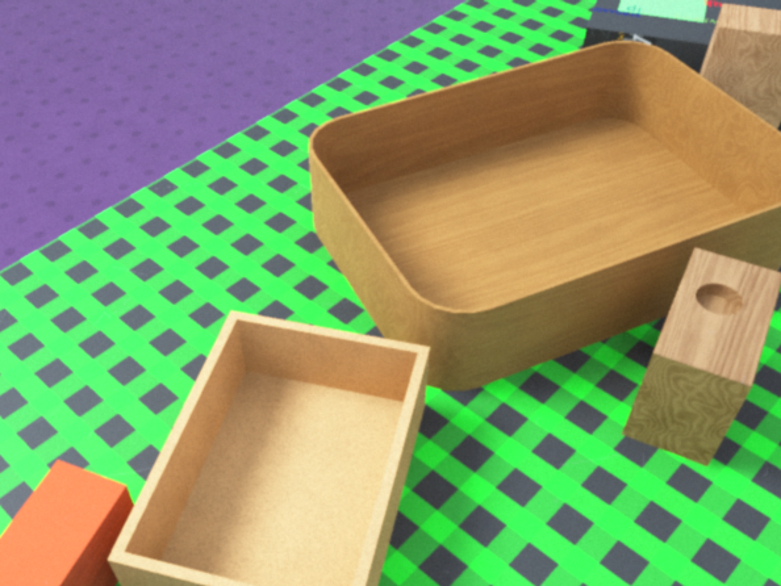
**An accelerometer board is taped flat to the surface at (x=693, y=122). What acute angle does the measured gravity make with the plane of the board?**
0 deg

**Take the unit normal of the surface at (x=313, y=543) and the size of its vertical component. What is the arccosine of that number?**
0 deg

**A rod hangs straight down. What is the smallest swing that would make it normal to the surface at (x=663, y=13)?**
0 deg

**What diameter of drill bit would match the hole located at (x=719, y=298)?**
2 cm

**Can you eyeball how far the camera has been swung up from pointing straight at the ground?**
45 deg

